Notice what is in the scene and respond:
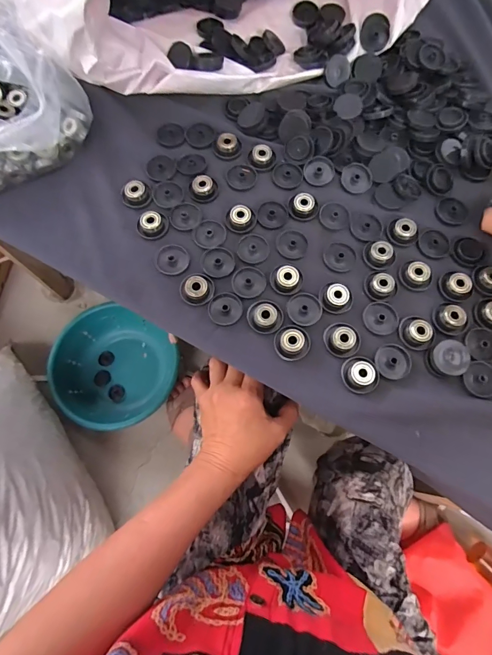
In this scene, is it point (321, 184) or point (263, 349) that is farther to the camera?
point (321, 184)

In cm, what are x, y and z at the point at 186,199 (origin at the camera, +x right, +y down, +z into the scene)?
(-6.5, -14.1, 41.3)

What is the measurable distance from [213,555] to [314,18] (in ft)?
2.157

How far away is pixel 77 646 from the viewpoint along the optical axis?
26.1 cm

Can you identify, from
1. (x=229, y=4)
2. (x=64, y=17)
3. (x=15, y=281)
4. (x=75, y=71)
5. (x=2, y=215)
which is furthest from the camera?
(x=15, y=281)

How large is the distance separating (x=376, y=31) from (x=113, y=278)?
0.432 m

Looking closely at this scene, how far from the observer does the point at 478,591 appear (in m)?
0.626

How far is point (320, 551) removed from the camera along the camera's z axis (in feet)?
1.400

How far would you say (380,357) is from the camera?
0.356 m

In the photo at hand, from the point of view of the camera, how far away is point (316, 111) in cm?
43.0

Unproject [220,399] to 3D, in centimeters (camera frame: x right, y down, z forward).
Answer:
(-2.6, 7.5, 39.0)

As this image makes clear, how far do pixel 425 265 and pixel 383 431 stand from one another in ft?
0.552

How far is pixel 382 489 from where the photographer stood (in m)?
0.413

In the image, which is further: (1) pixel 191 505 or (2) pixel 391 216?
(2) pixel 391 216

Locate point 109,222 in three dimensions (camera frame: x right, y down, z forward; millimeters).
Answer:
(-146, -112, 402)

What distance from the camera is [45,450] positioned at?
612 millimetres

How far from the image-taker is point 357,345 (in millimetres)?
358

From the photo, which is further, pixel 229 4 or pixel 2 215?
pixel 229 4

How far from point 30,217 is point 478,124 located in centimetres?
51.4

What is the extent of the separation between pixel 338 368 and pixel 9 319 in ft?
2.667

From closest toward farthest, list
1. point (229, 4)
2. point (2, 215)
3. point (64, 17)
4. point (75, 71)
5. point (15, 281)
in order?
point (64, 17)
point (75, 71)
point (2, 215)
point (229, 4)
point (15, 281)

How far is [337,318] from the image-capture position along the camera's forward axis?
0.368 meters

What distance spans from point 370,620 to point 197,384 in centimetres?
28.5
